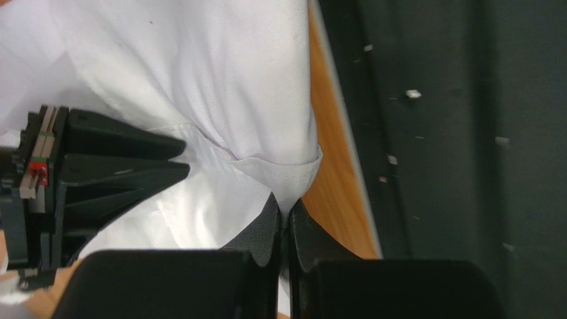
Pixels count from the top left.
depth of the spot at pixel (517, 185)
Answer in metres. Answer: approx. 0.166 meters
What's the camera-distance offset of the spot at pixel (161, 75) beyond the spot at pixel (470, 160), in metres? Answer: approx. 0.036 meters
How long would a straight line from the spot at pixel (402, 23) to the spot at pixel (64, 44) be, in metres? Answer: approx. 0.253 meters
